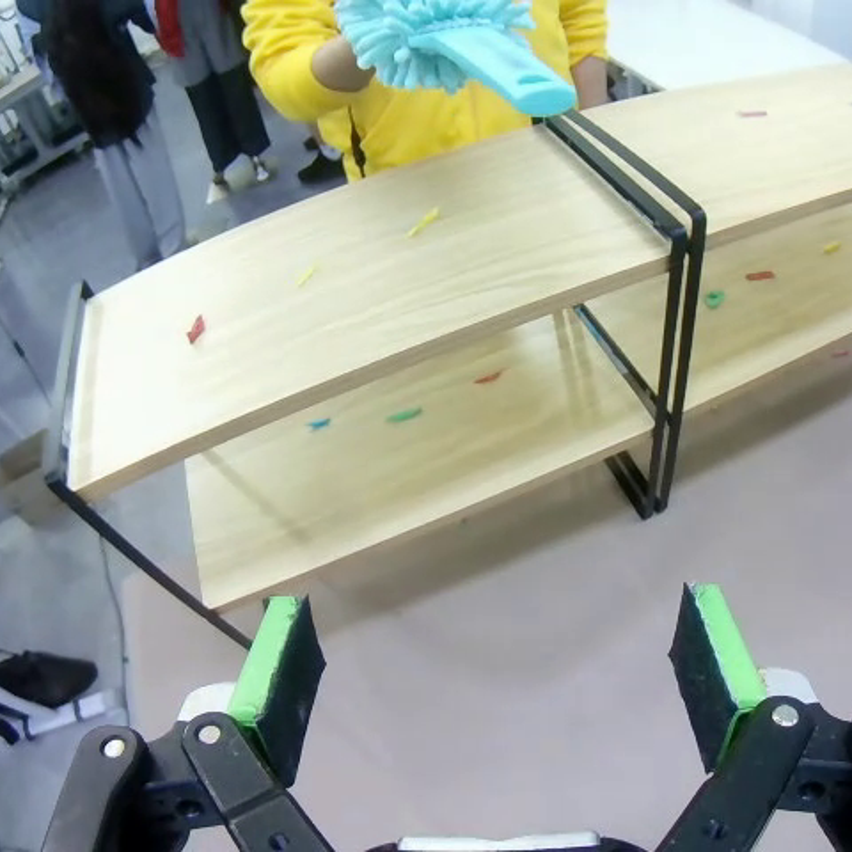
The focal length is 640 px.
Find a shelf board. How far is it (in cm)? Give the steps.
Position in the image: (291, 497)
Edges: (196, 538), (614, 371)
Apparent size = √((614 − 196)² + (538 − 371)²) = 450 px
Actual size ≈ 39.0 cm
Distance = focal length × actual size / apparent size = 640 × 39.0 / 450 = 55.5 cm
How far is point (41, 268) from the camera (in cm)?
286.3
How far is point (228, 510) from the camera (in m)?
0.522
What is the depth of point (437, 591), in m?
0.625
